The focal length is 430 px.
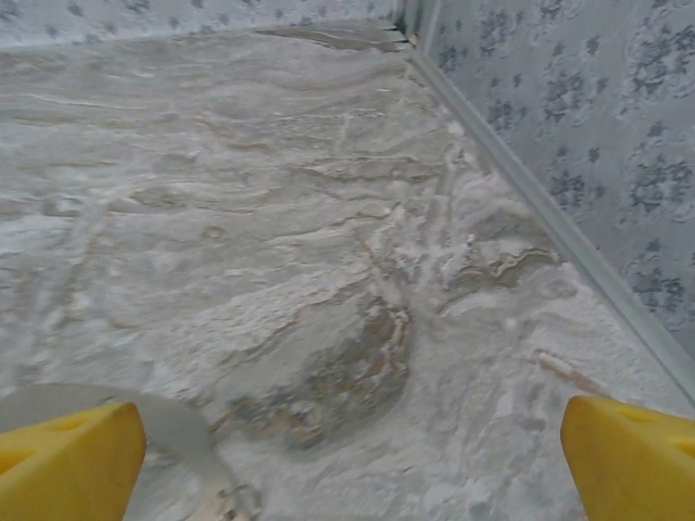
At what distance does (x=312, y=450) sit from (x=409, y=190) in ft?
0.658

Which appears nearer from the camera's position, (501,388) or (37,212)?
(501,388)

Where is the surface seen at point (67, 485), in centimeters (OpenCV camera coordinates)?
(-4.8, 3.8, 7.1)

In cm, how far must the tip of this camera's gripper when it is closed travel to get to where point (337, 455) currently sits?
13.4

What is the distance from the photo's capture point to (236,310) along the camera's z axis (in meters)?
0.253

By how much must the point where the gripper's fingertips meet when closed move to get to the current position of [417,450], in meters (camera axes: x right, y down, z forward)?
(0.034, 0.062, 0.123)

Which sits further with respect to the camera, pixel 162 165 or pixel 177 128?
pixel 177 128

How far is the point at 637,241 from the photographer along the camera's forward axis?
0.340m

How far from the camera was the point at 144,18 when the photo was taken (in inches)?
17.37

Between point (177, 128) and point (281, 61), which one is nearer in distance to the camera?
point (177, 128)

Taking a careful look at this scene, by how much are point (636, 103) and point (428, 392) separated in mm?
271

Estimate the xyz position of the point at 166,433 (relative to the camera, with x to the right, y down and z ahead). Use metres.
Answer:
(-0.091, 0.086, 0.210)

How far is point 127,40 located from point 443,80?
1.139 feet

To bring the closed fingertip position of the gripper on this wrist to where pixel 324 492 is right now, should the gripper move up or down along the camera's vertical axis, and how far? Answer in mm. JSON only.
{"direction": "down", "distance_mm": 75}

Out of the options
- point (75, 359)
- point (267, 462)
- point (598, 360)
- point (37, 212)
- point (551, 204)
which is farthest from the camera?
point (551, 204)

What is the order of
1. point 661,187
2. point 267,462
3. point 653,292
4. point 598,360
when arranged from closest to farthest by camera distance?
point 267,462 < point 598,360 < point 661,187 < point 653,292

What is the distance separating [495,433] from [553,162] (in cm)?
28.1

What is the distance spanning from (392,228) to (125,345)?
184 millimetres

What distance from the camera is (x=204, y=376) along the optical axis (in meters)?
0.229

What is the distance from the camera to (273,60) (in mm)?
420

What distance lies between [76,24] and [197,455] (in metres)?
0.445

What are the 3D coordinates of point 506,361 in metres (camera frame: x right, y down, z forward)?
(0.093, 0.060, 0.251)

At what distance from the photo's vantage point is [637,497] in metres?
0.072

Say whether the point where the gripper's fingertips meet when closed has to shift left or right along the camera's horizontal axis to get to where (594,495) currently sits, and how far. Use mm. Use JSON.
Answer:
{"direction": "right", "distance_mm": 48}

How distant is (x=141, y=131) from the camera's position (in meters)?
0.339

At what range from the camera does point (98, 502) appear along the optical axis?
0.079 meters

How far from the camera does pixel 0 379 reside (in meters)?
0.217
